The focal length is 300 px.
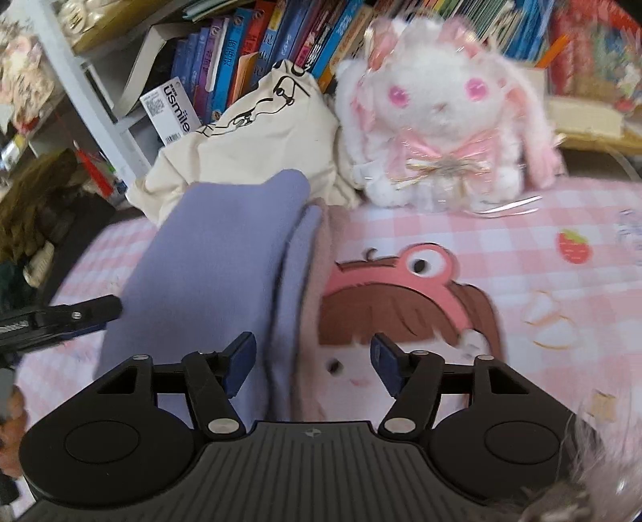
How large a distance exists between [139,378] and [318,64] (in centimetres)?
37.1

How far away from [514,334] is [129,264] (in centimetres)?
46.0

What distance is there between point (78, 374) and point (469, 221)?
0.457 m

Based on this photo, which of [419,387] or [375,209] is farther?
[375,209]

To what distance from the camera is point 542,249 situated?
19.7 cm

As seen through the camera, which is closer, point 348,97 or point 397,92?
point 397,92

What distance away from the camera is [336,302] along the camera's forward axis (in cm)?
23.2

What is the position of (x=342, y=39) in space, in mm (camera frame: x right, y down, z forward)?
(37, -266, 275)

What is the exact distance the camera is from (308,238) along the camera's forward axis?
0.727 feet

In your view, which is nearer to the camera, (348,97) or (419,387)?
(419,387)

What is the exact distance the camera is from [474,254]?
0.219 meters

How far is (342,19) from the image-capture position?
254 mm

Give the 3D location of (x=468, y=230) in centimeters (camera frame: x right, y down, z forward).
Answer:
(13.9, -3.3, 23.6)

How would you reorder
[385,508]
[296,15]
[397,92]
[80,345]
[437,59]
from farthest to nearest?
[80,345]
[296,15]
[397,92]
[437,59]
[385,508]

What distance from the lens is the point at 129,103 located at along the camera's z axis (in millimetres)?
349

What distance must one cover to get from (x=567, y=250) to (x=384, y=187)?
18.1 centimetres

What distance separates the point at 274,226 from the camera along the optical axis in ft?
0.741

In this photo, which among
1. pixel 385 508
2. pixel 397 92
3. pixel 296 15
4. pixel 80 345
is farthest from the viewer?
pixel 80 345

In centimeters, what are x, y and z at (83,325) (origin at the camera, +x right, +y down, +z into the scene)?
(-14.8, 3.8, 15.2)

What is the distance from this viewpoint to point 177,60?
1.102ft

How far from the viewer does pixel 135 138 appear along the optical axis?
0.408 m

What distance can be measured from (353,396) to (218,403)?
5.26 inches

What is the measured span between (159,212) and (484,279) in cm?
38.7
